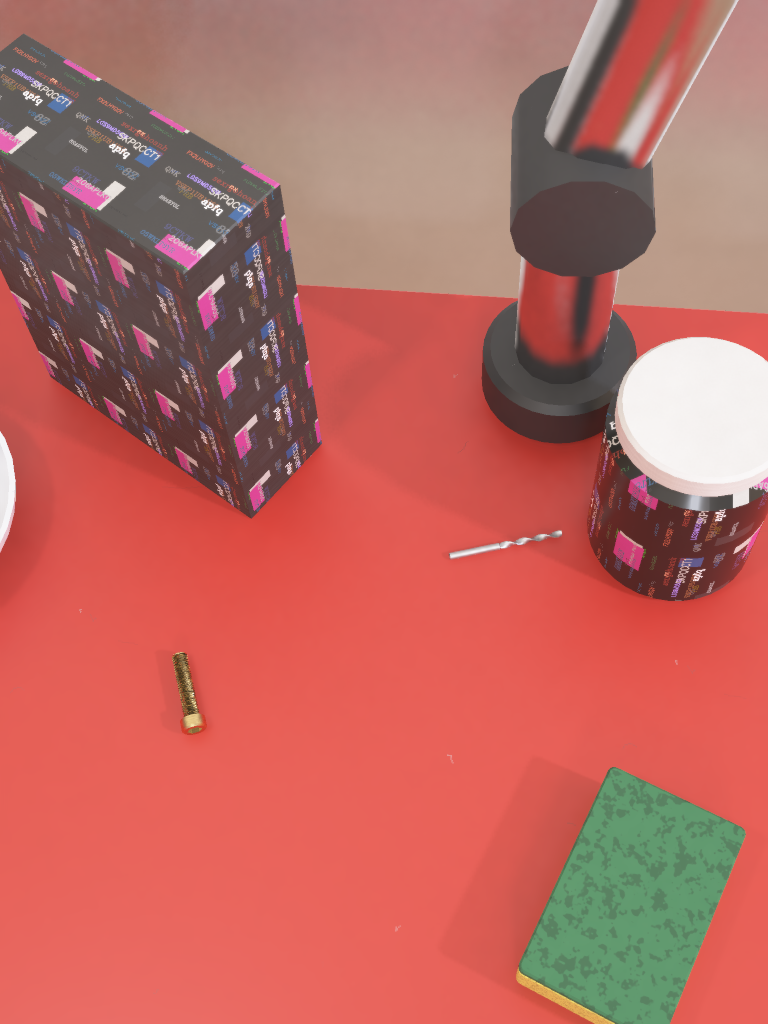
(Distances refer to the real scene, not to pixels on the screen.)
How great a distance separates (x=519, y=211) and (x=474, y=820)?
0.915 ft

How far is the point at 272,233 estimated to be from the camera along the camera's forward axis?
556 millimetres

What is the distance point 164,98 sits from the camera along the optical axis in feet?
2.635

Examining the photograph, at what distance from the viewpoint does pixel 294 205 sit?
2.871 feet

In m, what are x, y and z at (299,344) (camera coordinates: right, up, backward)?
(-0.041, 0.081, -0.632)

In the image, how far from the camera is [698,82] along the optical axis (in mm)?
746

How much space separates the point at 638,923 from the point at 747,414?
22.5 cm

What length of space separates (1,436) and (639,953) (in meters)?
0.401

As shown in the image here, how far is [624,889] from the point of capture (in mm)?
565

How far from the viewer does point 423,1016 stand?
57.3 cm

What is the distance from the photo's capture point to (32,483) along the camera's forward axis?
71.4 centimetres

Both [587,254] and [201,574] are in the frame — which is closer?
[587,254]

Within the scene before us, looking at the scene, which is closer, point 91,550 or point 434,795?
point 434,795

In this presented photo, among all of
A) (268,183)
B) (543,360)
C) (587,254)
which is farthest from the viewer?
(543,360)

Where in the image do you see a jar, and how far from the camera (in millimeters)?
(682, 469), 563 millimeters

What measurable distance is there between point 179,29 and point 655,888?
534 mm

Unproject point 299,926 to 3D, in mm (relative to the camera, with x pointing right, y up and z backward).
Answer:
(-38, -188, -594)

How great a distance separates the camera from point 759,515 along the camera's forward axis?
600mm
